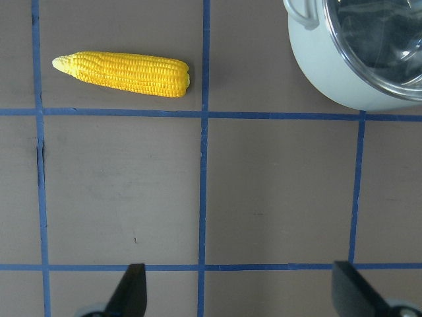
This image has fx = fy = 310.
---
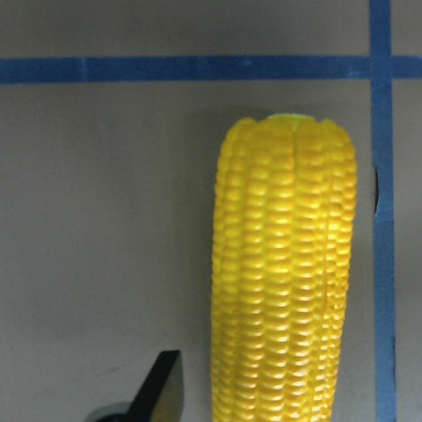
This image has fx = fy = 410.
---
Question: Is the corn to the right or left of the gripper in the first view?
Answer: left

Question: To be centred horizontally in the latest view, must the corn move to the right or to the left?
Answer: left

